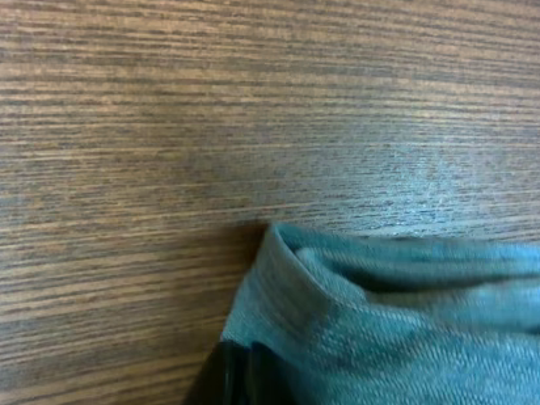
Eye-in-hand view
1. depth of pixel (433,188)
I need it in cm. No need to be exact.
about 13cm
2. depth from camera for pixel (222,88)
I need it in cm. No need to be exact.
about 10cm
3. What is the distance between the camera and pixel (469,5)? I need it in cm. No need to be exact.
about 13cm
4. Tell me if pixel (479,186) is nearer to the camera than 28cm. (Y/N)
Y
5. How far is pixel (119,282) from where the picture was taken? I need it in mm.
about 91mm
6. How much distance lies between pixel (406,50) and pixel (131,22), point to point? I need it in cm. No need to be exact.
about 8cm
